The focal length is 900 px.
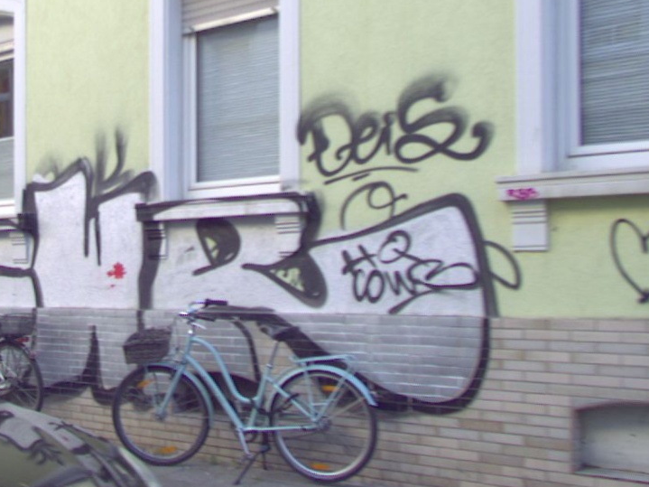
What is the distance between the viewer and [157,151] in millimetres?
6792

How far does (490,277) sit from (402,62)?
1.41 meters

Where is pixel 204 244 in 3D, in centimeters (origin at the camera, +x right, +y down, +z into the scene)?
(-86, 0, 656)

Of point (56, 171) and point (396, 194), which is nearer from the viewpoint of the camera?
point (396, 194)

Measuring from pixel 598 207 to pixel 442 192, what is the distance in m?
0.85

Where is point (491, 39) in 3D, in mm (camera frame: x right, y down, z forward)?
(938, -1156, 5671)

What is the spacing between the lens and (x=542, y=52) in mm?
5515

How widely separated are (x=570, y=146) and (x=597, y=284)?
2.69 feet

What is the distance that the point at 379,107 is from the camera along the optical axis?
19.5 feet

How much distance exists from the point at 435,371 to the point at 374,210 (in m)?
1.04

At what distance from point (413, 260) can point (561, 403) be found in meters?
1.16

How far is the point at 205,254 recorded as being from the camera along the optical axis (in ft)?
21.5

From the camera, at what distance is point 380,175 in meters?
5.96

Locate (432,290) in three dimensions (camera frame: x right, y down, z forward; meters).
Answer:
(0.63, 0.28, 5.82)

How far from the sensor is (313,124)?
6.11m

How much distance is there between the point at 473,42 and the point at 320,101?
1.02m

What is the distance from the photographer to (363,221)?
19.6ft

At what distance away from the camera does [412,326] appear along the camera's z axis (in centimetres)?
576

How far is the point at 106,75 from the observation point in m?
7.09

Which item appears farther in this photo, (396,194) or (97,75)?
(97,75)

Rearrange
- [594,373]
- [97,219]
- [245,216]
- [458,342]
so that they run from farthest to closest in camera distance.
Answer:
[97,219] > [245,216] > [458,342] > [594,373]

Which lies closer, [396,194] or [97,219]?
[396,194]

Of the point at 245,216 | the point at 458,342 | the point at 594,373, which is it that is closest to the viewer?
the point at 594,373
